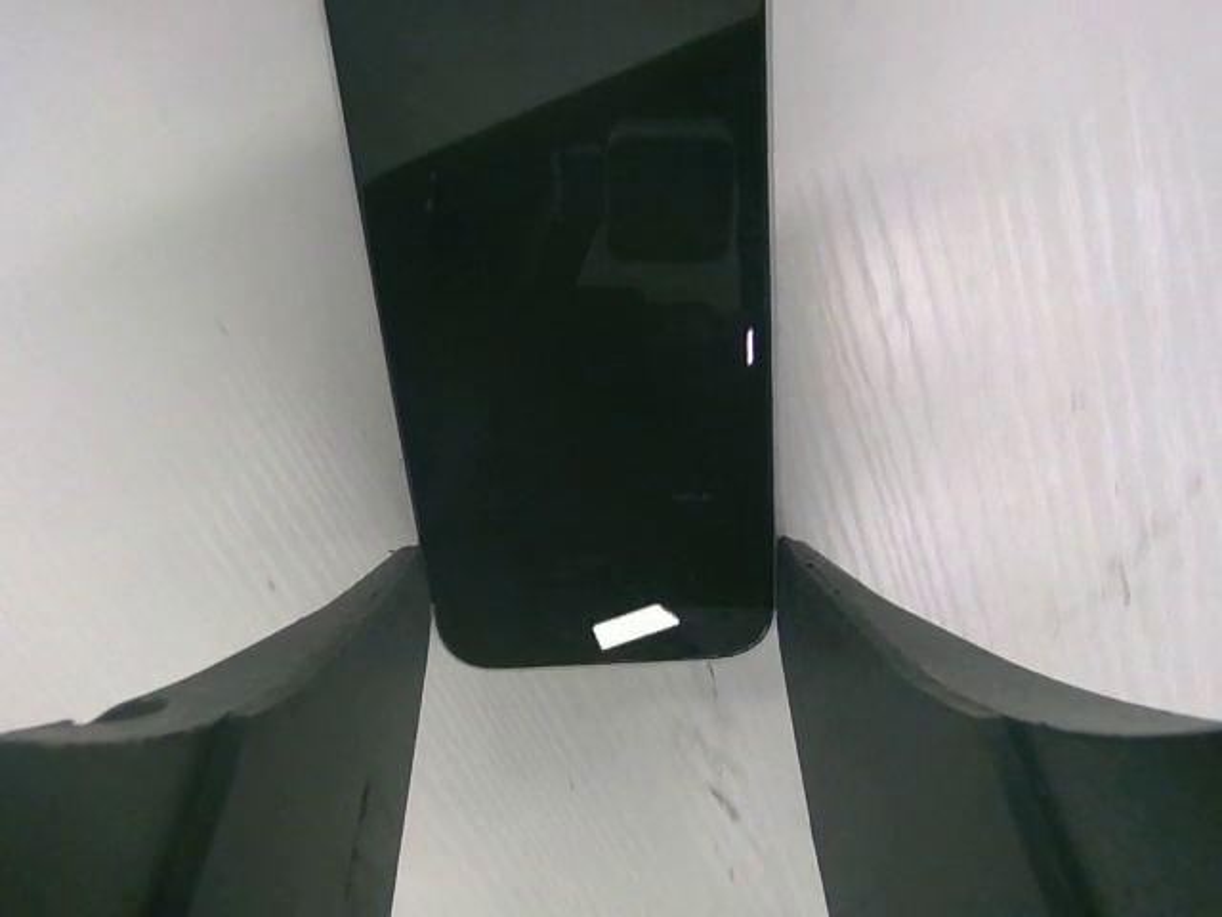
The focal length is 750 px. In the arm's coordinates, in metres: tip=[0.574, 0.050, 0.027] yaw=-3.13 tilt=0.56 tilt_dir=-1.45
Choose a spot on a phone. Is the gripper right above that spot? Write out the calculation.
Phone: pixel (568, 323)
Going straight down, the gripper lands at: (606, 556)
Offset right in the image: about -0.005 m
Offset up in the image: about 0.047 m
Image right, in the arm's axes = (cos(yaw), sin(yaw)) = (cos(-3.13), sin(-3.13)) = (-1.000, -0.012)
Image up, in the arm's axes = (-sin(yaw), cos(yaw)) = (0.012, -1.000)
Move = offset right * image right + offset up * image up = -0.005 * (-1.000, -0.012) + 0.047 * (0.012, -1.000) = (0.006, -0.047) m
Target = tip + move = (0.574, 0.050) + (0.006, -0.047) = (0.580, 0.003) m
Length of the move = sqrt(0.006^2 + (-0.047)^2) = 0.047 m
Lined up (within 0.02 m)? 0.047 >= 0.02, so no
